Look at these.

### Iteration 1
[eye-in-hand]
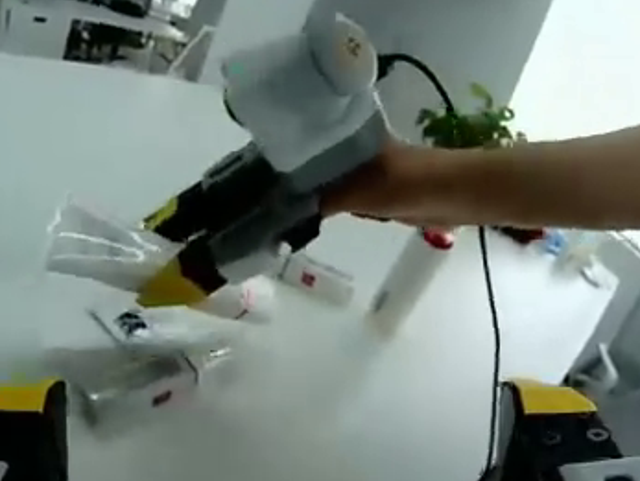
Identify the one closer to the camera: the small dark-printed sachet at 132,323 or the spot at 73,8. small dark-printed sachet at 132,323
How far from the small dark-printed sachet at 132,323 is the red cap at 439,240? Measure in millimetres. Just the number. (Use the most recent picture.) 304
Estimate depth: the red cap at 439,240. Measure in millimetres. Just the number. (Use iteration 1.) 392

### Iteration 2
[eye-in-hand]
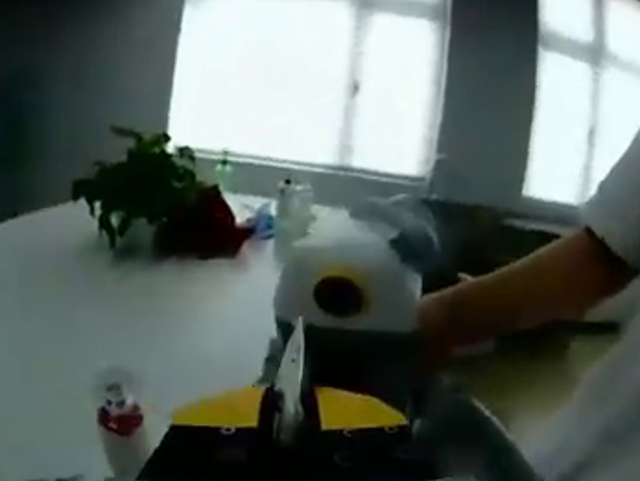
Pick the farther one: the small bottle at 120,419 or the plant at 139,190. plant
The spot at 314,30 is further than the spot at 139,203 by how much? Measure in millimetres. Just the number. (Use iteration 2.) 1281
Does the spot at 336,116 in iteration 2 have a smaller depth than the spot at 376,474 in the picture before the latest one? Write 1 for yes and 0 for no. 0
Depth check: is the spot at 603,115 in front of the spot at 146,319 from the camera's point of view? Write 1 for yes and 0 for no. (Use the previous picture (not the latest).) 0
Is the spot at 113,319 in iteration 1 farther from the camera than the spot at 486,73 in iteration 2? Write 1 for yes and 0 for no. 0
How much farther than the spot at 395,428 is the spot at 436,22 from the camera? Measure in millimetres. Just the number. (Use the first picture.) 2330
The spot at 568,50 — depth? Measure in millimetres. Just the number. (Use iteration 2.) 2118
